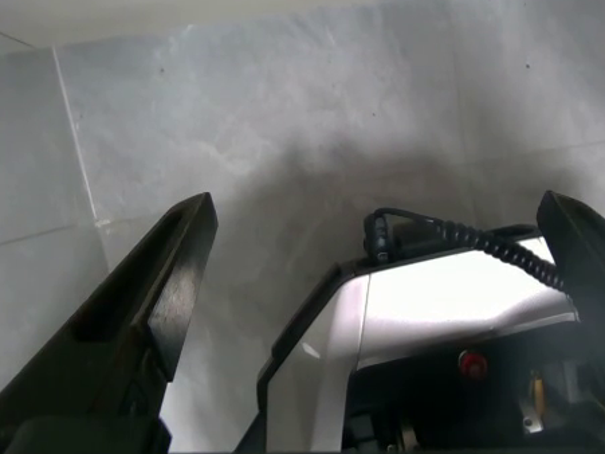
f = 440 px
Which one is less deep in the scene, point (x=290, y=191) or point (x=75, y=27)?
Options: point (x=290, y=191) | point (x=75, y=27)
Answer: point (x=75, y=27)
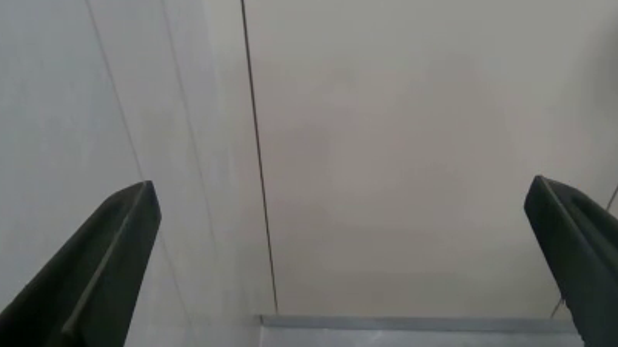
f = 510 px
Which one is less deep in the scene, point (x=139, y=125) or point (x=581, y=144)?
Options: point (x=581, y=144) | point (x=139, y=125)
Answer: point (x=139, y=125)
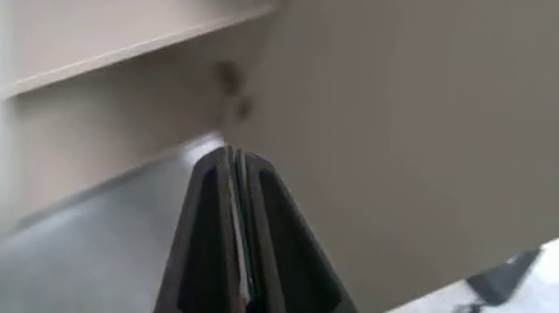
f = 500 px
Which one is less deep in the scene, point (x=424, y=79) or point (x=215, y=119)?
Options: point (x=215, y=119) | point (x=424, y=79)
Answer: point (x=424, y=79)
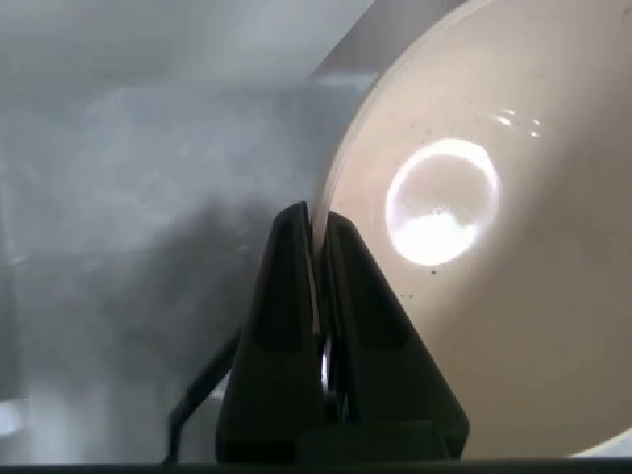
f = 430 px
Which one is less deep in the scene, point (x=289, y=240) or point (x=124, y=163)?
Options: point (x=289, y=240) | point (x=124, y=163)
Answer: point (x=289, y=240)
